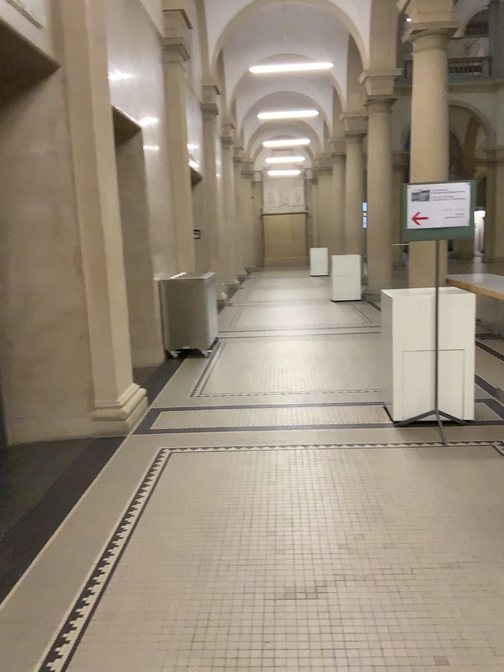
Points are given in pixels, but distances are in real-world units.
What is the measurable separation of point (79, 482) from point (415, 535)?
2034 millimetres

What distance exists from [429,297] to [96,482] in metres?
2.69

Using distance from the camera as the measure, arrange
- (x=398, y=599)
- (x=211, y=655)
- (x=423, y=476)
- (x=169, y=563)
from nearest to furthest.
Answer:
(x=211, y=655) < (x=398, y=599) < (x=169, y=563) < (x=423, y=476)

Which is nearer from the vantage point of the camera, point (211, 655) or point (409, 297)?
point (211, 655)

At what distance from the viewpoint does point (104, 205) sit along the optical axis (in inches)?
177

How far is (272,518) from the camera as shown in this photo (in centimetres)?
316

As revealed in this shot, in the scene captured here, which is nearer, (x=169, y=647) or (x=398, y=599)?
(x=169, y=647)

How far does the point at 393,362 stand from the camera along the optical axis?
4562mm

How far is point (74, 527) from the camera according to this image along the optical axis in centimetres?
316

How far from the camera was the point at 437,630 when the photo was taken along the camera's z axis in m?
2.24

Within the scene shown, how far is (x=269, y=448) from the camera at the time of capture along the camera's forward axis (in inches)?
166

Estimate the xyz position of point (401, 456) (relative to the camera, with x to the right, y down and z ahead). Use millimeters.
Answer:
(989, 801, 3949)

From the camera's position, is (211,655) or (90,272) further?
(90,272)

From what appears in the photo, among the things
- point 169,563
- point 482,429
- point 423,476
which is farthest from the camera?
point 482,429

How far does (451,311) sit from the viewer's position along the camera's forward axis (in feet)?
14.6

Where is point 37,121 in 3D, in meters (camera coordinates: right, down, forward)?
(-1.53, -1.53, 4.26)

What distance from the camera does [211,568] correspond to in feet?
8.90

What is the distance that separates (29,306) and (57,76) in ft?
5.45

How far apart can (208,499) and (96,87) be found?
3.06m

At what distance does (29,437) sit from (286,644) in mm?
3000

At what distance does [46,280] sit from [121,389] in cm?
109

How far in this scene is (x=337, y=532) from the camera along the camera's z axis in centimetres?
298

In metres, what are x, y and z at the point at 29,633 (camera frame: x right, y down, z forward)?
(-0.86, 1.15, 2.32)
